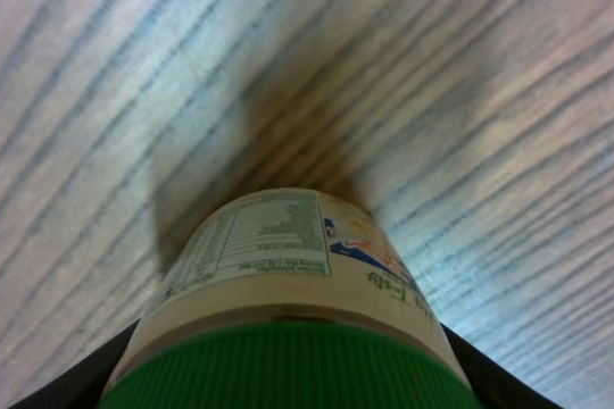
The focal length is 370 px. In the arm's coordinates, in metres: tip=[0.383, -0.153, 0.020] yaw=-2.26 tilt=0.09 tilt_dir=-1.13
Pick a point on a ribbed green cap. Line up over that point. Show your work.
Ribbed green cap: at (279, 364)
Spot straight below the gripper: (291, 284)
Offset right in the picture ≈ -0.004 m
Offset up in the picture ≈ 0.027 m (measured parallel to the ground, though from here the point appears below the landing spot)
Picture right, in the arm's axes = (cos(yaw), sin(yaw)) = (cos(-2.26), sin(-2.26)) = (-0.636, -0.772)
Picture up, in the arm's axes = (-sin(yaw), cos(yaw)) = (0.772, -0.636)
Move = offset right × picture right + offset up × picture up = -0.004 × (-0.636, -0.772) + 0.027 × (0.772, -0.636) = (0.023, -0.014) m
New position = tip + move = (0.383, -0.153) + (0.023, -0.014) = (0.406, -0.167) m
Length of the move = √(0.023² + (-0.014)²) = 0.027 m
Lined up already (within 0.02 m)? 0.027 ≥ 0.02, so no
